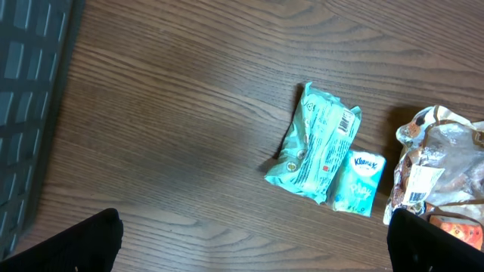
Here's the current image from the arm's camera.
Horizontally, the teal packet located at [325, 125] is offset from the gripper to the right.
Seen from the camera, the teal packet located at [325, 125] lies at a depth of 273 mm.
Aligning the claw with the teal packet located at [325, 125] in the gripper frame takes 92 mm to the right and 36 mm down.
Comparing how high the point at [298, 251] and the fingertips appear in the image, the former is lower.
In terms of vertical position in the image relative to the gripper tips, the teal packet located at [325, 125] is further up.
